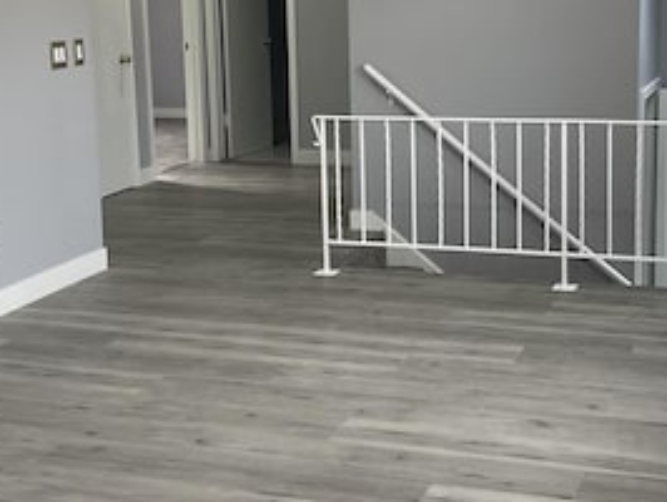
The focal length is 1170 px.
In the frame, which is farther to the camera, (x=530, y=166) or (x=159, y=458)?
(x=530, y=166)

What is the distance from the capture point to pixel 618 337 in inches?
192

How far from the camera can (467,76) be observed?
251 inches

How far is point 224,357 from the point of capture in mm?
4789

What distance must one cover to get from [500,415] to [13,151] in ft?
8.99

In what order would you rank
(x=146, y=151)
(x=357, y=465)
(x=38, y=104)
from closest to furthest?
(x=357, y=465)
(x=38, y=104)
(x=146, y=151)

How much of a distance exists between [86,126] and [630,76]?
2.88m

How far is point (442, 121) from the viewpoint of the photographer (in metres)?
6.34

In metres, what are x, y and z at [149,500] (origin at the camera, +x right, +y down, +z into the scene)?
(-0.54, 0.73, 3.53)

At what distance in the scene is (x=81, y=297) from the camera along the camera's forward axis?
5.77m

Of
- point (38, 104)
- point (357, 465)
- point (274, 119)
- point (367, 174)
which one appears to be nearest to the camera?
point (357, 465)

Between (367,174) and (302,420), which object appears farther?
(367,174)

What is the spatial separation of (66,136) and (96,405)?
6.62 feet

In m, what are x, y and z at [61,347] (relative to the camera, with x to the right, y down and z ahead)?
(-1.15, 0.40, 5.00)

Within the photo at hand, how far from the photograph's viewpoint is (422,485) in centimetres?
356

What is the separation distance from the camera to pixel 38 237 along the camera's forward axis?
5.76 meters

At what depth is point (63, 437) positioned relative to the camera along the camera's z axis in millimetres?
4035

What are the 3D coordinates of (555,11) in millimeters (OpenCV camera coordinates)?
(1192, -1285, 6150)

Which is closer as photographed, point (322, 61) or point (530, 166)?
point (530, 166)

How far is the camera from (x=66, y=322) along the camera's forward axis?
17.6ft

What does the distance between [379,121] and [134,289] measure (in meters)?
1.70

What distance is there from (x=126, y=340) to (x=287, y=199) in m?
3.15

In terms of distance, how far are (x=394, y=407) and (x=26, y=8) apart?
2737 mm
